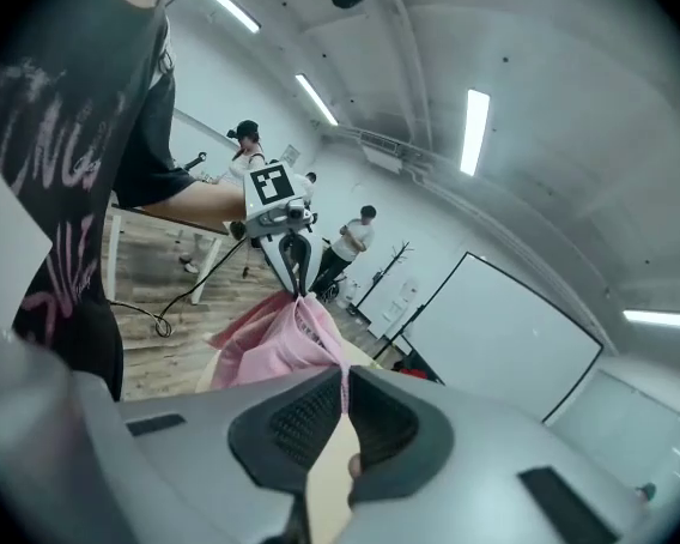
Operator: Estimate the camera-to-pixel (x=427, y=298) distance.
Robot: About 2.98 m
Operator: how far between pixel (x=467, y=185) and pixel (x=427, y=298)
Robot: About 2.23 m
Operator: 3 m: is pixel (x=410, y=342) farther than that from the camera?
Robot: No
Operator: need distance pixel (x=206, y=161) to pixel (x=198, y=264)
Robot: About 2.61 m
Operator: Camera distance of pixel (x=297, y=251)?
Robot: About 0.30 m
